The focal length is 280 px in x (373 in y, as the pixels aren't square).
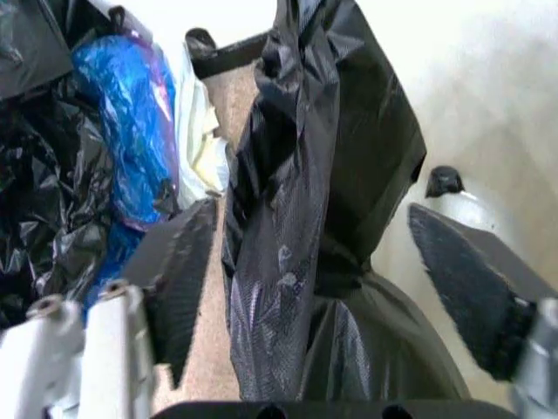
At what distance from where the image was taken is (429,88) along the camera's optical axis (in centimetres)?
42.0

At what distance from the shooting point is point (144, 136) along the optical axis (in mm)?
525

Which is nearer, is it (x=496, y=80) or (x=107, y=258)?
(x=496, y=80)

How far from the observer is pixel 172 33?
2.049 ft

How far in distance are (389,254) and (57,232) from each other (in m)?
0.548

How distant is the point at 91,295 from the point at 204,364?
9.19 inches

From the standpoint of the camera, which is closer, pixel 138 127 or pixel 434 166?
pixel 434 166

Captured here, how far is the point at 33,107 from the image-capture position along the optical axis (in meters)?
0.475

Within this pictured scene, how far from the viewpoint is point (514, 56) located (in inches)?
14.73

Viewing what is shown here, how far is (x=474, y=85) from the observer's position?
39.0 centimetres

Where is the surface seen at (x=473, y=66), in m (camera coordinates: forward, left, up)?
(0.396, -0.283, 0.154)

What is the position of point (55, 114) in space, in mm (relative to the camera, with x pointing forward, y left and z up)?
(493, 384, 127)

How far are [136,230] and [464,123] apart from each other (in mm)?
591

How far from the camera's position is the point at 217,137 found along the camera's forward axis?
650 mm

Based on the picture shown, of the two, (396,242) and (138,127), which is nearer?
(396,242)

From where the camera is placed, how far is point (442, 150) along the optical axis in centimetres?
38.9

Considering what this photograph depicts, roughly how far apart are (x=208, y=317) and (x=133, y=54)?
1.330 feet

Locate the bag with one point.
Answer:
(304, 219)
